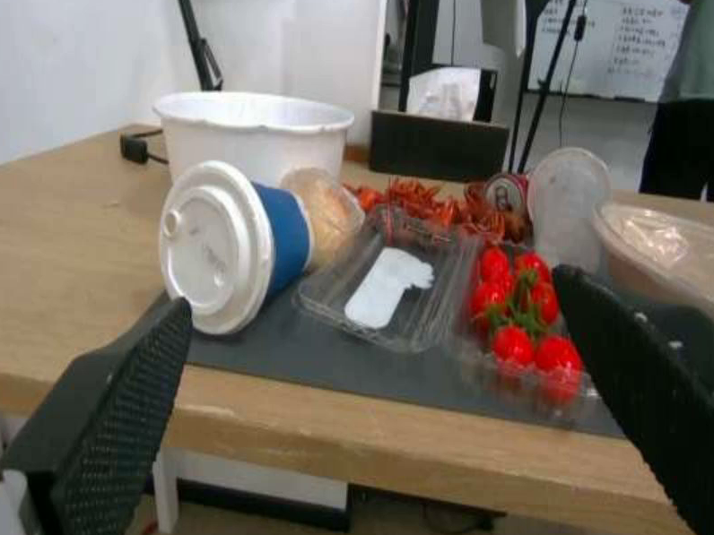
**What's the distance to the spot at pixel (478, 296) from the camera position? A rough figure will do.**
roughly 34 cm

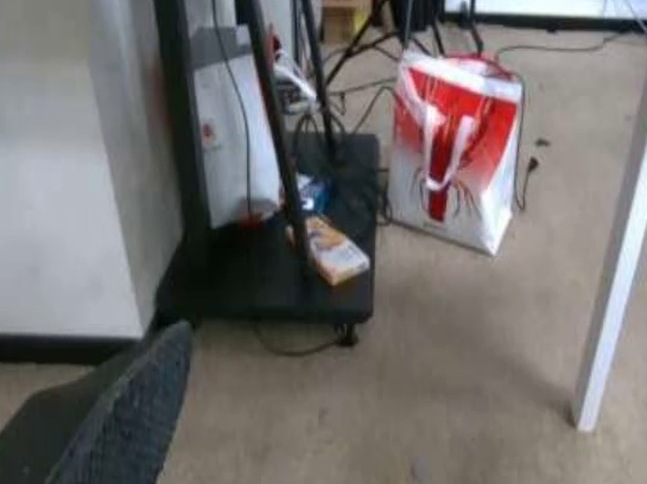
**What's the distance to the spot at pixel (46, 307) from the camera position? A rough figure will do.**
roughly 107 cm

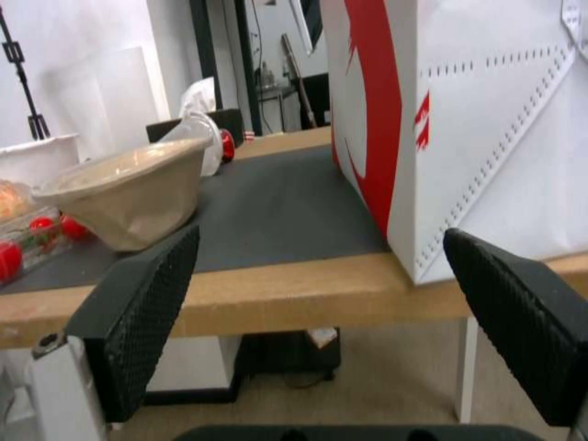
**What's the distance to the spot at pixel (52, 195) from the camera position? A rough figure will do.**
roughly 23 cm

